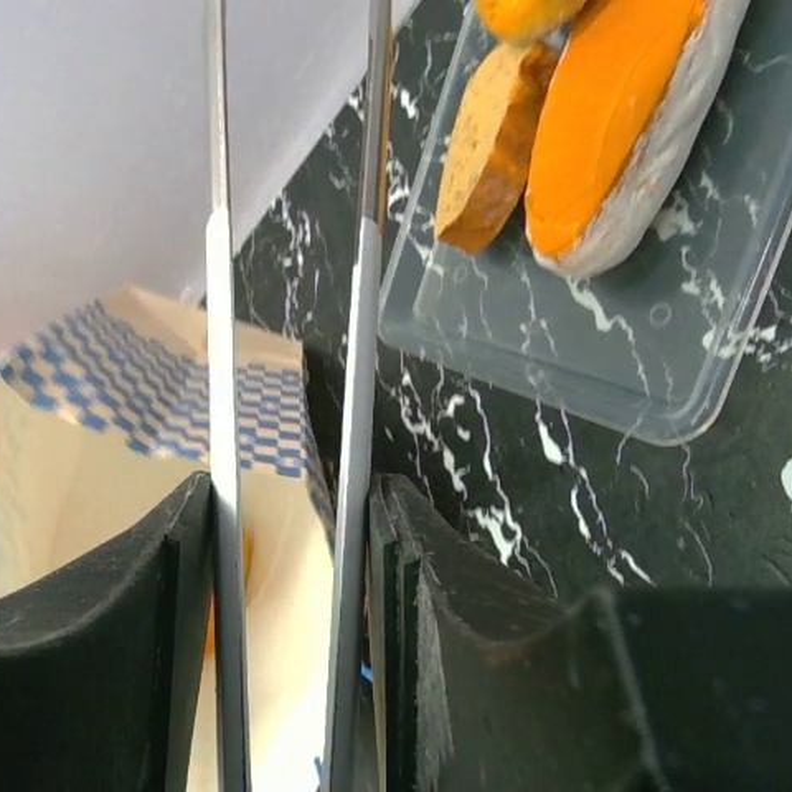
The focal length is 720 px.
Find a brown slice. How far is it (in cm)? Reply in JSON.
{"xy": [505, 91], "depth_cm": 37.6}
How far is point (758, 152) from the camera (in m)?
0.318
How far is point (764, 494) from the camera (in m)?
0.296
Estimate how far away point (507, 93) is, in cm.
37.5
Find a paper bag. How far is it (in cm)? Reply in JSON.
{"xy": [53, 446], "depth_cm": 37.8}
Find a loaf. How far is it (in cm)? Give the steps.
Pixel: (632, 91)
Edges: (547, 95), (690, 151)
Size in pixels = sqrt((690 - 547)^2 + (151 - 95)^2) = 154 px
Physical size: about 7.5 cm
Depth = focal length * physical size / size in pixels = 720 * 7.5 / 154 = 35.1 cm
